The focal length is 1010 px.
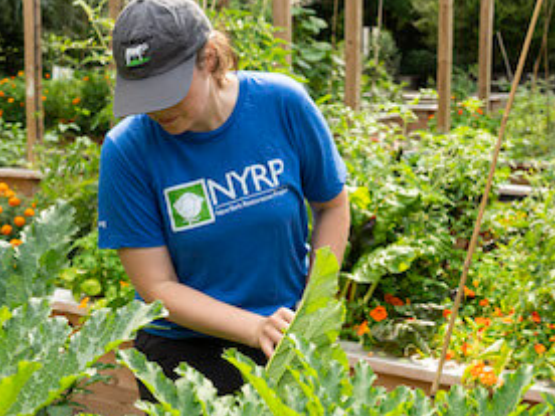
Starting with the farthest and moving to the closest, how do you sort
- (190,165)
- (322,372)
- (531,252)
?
(531,252), (190,165), (322,372)

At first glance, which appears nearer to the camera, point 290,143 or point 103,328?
point 103,328

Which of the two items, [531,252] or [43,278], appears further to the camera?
[531,252]

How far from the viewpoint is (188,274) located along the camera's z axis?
2191 mm

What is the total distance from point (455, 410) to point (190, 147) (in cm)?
102

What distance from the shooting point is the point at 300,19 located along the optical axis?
7874mm

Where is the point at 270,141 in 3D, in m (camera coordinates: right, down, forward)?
(-0.02, -0.14, 2.16)

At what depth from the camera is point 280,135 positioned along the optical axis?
2.18m

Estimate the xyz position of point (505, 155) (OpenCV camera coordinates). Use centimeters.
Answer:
(120, -28, 552)

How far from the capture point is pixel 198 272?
2.18 meters

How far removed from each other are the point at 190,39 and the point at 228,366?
29.8 inches

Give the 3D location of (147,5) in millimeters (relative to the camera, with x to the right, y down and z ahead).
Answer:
(-247, -384, 1900)

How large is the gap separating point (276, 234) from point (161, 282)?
0.90 ft

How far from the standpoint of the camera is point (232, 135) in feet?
6.97

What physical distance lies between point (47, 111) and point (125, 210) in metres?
6.87

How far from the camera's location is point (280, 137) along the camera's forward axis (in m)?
2.18

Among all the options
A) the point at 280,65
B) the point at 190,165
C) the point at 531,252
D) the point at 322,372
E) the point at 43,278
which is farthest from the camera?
the point at 280,65

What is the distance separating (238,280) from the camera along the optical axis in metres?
2.18

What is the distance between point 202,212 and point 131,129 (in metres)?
0.23

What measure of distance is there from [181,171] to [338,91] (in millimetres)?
5228

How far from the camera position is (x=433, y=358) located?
361 centimetres

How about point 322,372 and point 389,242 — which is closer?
point 322,372

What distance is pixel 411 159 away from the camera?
15.9 feet
